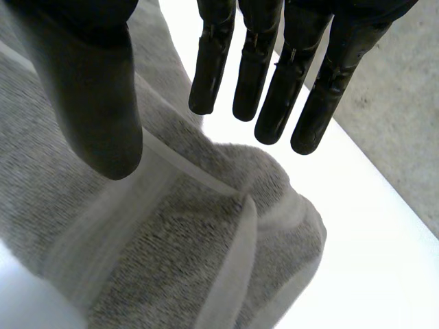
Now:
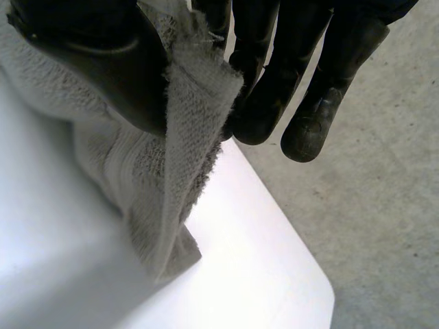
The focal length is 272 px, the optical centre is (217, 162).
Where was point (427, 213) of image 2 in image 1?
out of view
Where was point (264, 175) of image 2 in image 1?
[367, 146]
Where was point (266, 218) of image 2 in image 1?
[379, 197]
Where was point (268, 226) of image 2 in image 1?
[384, 207]
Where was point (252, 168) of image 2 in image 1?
[350, 139]
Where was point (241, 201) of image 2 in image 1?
[348, 178]
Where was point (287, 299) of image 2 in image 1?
[428, 299]
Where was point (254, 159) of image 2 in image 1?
[352, 128]
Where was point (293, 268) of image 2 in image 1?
[423, 258]
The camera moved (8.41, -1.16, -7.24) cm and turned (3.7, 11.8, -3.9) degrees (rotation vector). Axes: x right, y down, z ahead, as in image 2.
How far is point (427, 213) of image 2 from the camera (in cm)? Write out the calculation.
In image 1: out of view, so can't triangulate
Depth ≈ 58.8 cm
